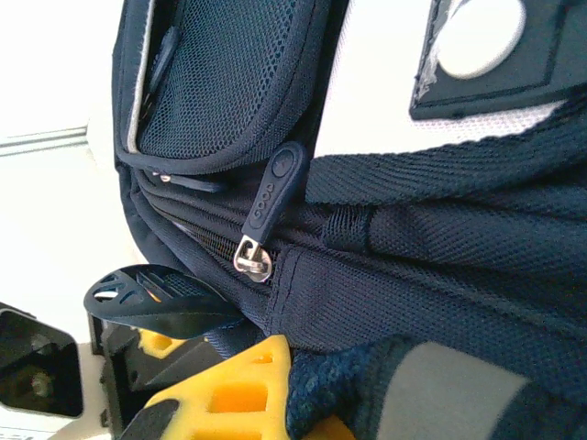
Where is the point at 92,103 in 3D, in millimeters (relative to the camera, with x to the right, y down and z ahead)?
(-383, -228, 683)

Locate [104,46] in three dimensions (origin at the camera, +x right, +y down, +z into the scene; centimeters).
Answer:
(-29.2, -27.2, 55.2)

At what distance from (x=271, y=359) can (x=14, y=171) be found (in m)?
0.882

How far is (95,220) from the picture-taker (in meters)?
0.804

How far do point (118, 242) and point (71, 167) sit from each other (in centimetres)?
19.6

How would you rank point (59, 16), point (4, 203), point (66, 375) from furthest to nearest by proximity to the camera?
1. point (4, 203)
2. point (59, 16)
3. point (66, 375)

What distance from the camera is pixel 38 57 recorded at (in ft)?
1.790

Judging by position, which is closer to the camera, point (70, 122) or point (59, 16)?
point (59, 16)

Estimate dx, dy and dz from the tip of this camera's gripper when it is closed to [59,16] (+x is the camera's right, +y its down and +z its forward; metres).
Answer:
(-0.321, -0.318, 0.397)

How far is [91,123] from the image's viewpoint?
2.388 feet

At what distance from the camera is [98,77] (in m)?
0.614

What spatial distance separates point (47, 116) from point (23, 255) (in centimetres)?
27.8

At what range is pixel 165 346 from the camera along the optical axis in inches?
6.71

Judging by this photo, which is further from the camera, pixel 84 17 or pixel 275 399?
pixel 84 17

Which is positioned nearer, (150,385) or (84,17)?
(150,385)

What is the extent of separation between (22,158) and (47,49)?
0.320 meters

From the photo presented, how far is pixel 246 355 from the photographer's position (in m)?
0.082

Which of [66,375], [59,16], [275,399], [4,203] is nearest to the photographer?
[275,399]

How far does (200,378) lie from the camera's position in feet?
0.235

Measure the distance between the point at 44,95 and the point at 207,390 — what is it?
2.494 feet

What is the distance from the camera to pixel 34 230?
73.3cm

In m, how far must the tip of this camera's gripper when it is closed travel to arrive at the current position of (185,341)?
0.090

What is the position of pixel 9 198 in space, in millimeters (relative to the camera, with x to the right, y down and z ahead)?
(-572, -49, 722)

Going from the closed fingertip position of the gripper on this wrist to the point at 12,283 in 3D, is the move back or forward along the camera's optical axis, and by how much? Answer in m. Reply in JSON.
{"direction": "forward", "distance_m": 0.597}

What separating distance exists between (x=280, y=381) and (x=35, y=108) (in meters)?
0.800

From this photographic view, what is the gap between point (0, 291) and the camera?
2.219 ft

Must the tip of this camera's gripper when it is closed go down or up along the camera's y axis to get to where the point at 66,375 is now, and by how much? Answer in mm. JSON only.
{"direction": "down", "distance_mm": 35}
